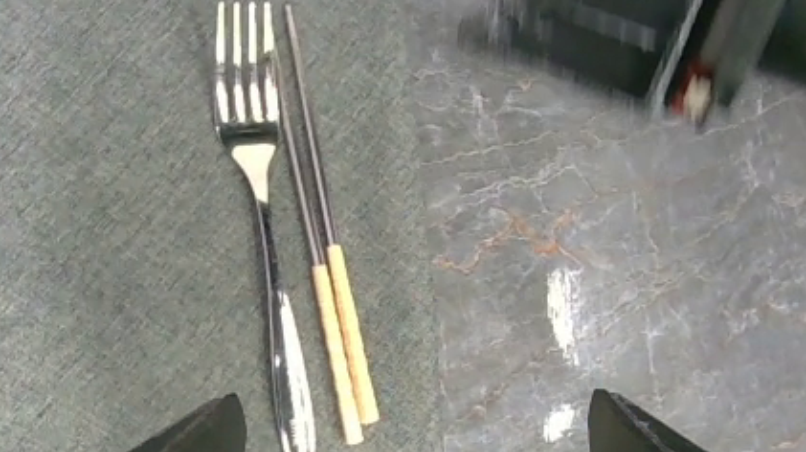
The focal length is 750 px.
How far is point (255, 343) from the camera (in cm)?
31.9
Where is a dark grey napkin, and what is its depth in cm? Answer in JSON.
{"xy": [31, 265], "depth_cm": 28.2}
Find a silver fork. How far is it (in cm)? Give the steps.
Location: (247, 94)
Endpoints: (237, 3), (282, 447)
Span in pixels = sqrt((282 - 237)^2 + (447 - 3)^2) = 446 px
True span ≈ 18.7 cm
Depth = focal length * true span / span in pixels = 750 * 18.7 / 446 = 31.4 cm
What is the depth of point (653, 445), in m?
0.113
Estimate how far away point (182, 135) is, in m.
0.304
